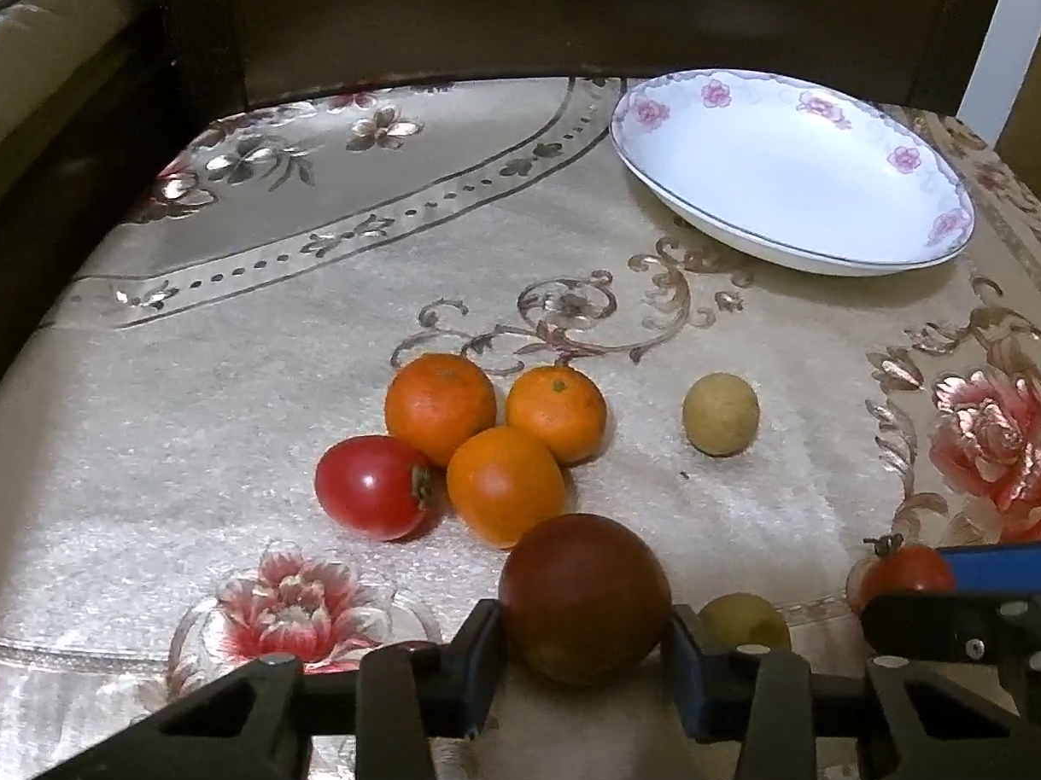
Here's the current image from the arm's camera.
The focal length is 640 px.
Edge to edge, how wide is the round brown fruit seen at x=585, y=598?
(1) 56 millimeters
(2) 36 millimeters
(2)
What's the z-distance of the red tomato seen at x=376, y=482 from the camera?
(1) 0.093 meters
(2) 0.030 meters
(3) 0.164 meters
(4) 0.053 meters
(3)
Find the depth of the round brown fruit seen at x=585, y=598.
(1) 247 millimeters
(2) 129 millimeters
(2)
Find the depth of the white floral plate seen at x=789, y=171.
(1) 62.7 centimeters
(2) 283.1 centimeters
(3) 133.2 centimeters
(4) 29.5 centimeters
(4)
